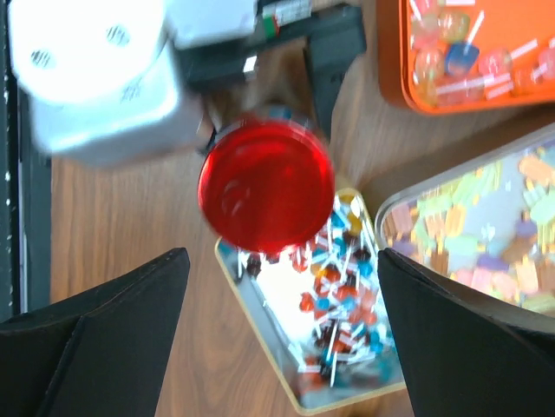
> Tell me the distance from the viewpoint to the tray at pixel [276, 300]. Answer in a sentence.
The range from the camera to the tray at pixel [276, 300] is 32.4 cm.
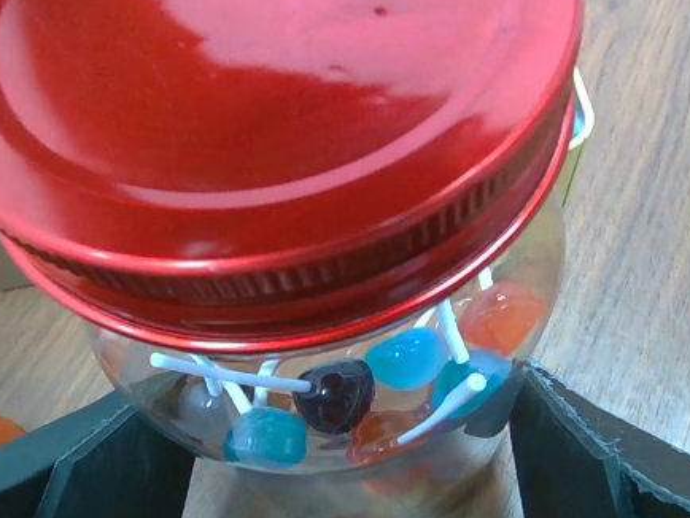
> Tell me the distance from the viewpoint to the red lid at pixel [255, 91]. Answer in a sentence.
The range from the camera to the red lid at pixel [255, 91] is 5.5 cm.
